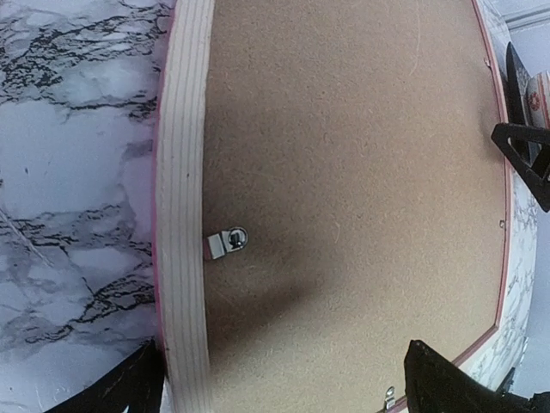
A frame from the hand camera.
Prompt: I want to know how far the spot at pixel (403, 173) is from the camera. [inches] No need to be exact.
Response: approximately 6 inches

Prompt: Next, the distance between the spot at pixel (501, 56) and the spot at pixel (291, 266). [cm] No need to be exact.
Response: approximately 47 centimeters

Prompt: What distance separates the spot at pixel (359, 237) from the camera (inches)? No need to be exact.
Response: approximately 6 inches

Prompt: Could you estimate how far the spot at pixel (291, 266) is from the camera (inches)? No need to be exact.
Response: approximately 5 inches

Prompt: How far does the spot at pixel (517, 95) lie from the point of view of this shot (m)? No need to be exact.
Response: approximately 0.28 meters

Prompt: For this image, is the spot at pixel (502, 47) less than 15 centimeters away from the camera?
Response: nope

